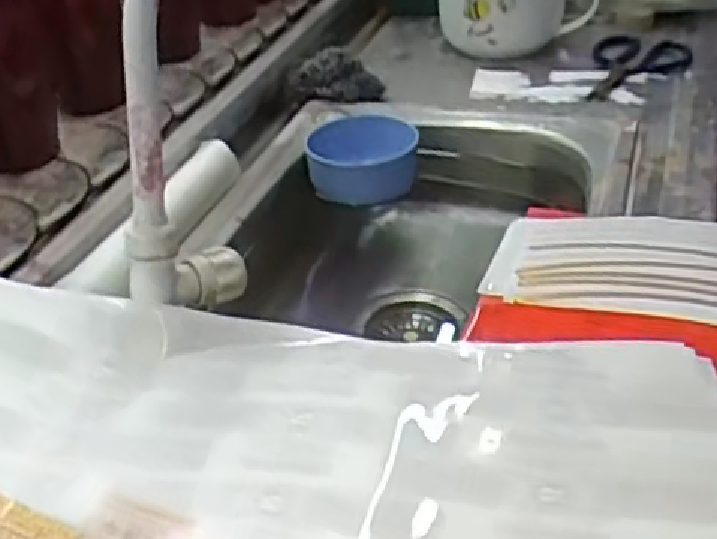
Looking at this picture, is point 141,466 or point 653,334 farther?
point 653,334

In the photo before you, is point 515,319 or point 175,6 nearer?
point 515,319

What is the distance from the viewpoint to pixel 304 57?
1008 millimetres

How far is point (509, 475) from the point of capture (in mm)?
510

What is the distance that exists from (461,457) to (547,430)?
5.4cm

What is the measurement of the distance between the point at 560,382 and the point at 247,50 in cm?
63.9

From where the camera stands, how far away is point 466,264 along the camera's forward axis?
89.4 cm

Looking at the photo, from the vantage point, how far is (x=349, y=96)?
967mm

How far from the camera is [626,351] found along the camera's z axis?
0.602 m

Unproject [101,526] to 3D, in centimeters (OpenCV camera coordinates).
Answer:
(-14.0, 14.0, 49.6)

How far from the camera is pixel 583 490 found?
0.496 m

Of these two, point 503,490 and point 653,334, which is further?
point 653,334

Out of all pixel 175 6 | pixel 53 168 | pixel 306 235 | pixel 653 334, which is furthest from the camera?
pixel 175 6

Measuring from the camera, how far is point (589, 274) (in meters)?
0.682

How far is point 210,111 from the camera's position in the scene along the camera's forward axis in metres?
0.907

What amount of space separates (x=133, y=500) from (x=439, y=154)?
0.561 m

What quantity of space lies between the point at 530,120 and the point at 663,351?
0.413 metres

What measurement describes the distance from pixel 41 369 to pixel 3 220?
0.218 metres

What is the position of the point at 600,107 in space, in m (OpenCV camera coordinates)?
(0.257, -0.172, 0.975)

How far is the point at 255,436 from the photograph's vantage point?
1.810 feet

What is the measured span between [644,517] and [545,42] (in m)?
0.849

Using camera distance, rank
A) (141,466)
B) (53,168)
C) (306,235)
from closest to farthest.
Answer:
(141,466) → (53,168) → (306,235)

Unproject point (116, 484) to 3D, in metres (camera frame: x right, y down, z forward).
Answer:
(-0.139, 0.123, 0.523)
